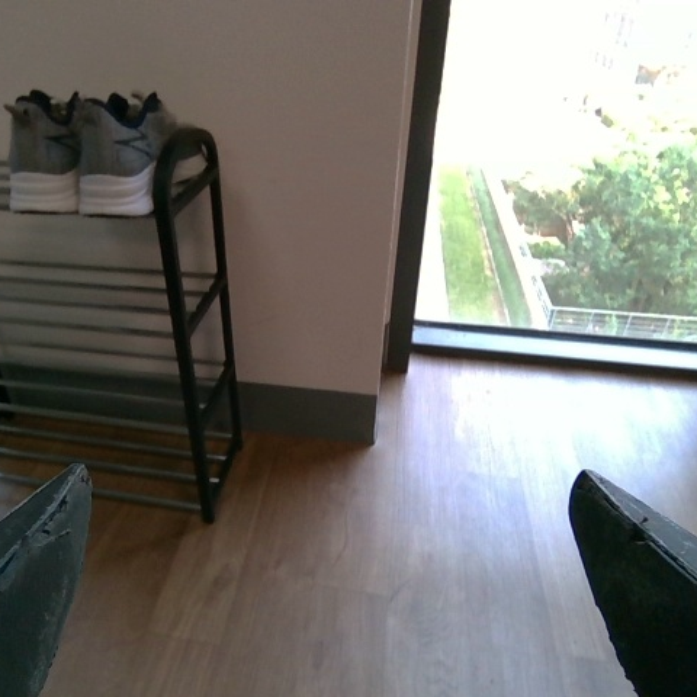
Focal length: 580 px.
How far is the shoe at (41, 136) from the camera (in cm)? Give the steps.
Real size: about 13.8 cm
Endpoints: (40, 210), (43, 91)
Size in pixels = sqrt((43 - 40)^2 + (210 - 91)^2) = 119 px
Depth = focal length * real size / size in pixels = 580 * 13.8 / 119 = 67.3 cm
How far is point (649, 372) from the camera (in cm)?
127.2
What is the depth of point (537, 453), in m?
1.069
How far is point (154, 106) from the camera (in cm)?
67.6
